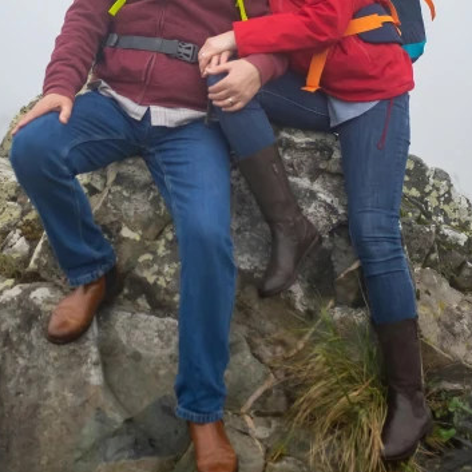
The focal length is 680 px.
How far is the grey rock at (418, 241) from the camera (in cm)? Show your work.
Endpoints: (414, 221), (414, 265)
Physical size ≈ 35.2 cm
Size in pixels = 265 − 221 = 44 px
Distance = focal length × physical size / size in pixels = 680 × 35.2 / 44 = 544.0 cm
